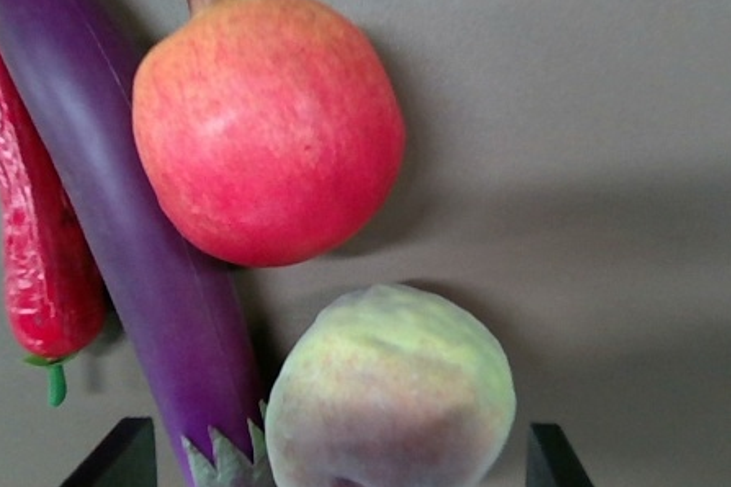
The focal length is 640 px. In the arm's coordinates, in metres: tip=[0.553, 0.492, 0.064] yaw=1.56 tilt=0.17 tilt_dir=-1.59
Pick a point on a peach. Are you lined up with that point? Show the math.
Peach: at (388, 412)
Where the gripper would land: (349, 430)
Error right in the image ≈ 0.011 m
Error up in the image ≈ 0.005 m
Image right, in the arm's axes = (cos(yaw), sin(yaw)) = (cos(1.56), sin(1.56)) = (0.011, 1.000)
Image up, in the arm's axes = (-sin(yaw), cos(yaw)) = (-1.000, 0.011)
Move = error right × image right + error up × image up = 0.011 × (0.011, 1.000) + 0.005 × (-1.000, 0.011) = (-0.005, 0.011) m
Goal = tip + move = (0.553, 0.492) + (-0.005, 0.011) = (0.548, 0.503) m
Length of the move = √((-0.005)² + 0.011²) = 0.012 m
Lined up (within 0.02 m)? 0.012 < 0.02, so yes
